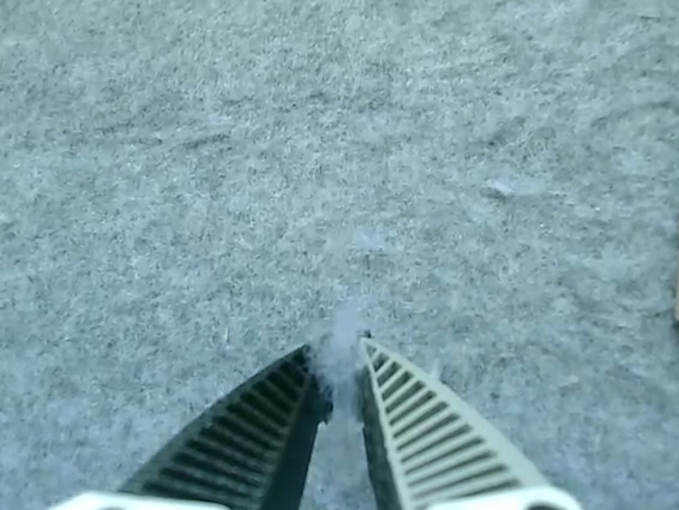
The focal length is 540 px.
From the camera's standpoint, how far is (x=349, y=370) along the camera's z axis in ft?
0.428

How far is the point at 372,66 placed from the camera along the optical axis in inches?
7.13

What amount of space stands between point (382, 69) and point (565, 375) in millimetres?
110

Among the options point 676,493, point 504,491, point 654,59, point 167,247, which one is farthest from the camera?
point 167,247

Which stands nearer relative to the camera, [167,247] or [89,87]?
[167,247]

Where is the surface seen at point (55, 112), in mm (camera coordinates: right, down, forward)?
(-109, -55, 214)

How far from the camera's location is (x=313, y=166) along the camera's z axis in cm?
17.7

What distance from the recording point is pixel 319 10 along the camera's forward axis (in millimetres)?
193

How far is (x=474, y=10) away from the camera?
0.177 m

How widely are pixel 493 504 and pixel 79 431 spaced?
14.4cm

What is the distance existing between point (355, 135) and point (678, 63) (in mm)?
96

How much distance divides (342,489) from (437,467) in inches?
2.68

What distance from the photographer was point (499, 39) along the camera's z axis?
171mm

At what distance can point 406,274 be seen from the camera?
0.520 feet

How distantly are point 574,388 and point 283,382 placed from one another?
0.076 metres

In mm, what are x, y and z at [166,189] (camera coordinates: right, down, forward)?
(-60, -23, 191)

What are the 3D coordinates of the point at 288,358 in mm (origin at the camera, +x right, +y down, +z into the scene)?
(-12, 24, 124)

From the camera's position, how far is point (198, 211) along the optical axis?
184mm

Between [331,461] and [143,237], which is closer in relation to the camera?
[331,461]

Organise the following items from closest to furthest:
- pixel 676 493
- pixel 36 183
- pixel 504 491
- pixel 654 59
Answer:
pixel 504 491 → pixel 676 493 → pixel 654 59 → pixel 36 183

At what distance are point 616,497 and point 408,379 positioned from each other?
63 mm

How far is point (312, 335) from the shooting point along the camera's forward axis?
0.530ft

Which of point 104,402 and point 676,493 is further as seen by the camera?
point 104,402
